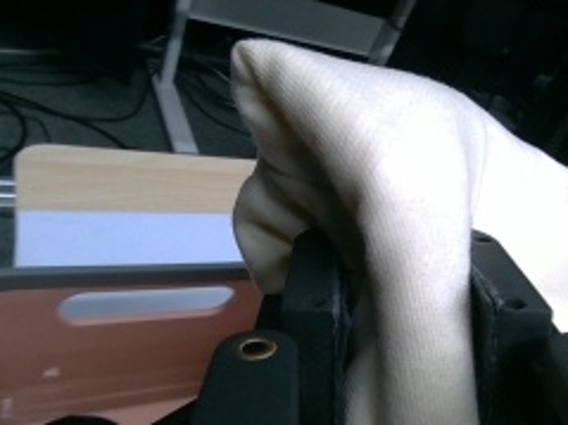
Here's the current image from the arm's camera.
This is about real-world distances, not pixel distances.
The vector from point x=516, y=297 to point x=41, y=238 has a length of 357 mm.
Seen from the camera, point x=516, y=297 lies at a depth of 74 mm.
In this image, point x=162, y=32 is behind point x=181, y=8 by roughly 256 mm.
